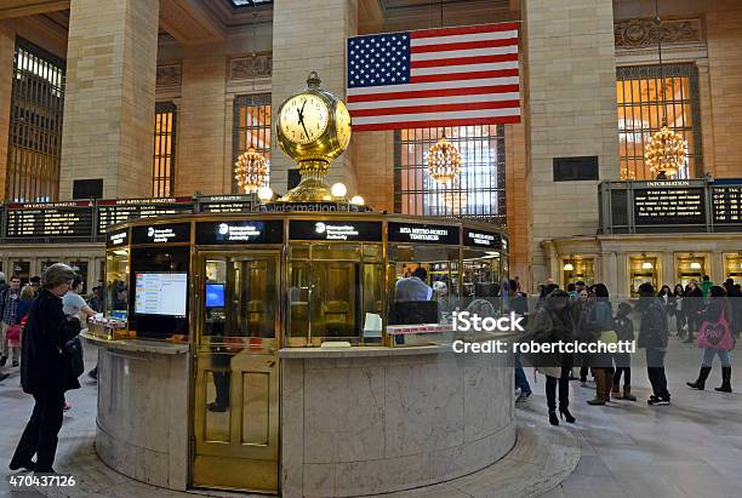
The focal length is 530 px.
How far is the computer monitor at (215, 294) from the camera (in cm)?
415.6
